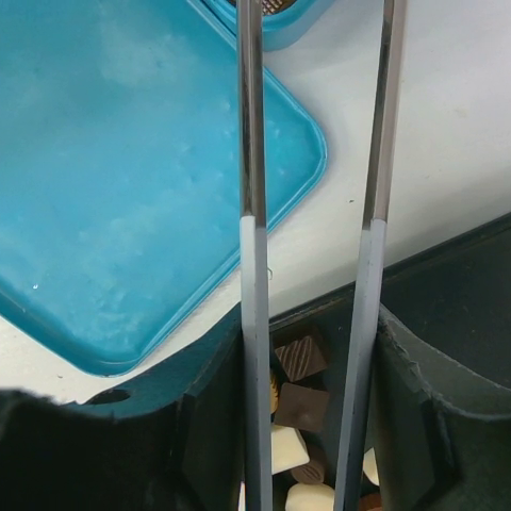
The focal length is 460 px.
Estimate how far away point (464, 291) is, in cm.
25.8
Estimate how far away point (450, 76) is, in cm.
22.7
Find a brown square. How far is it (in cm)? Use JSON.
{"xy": [305, 401], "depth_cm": 25.5}
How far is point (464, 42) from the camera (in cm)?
22.3
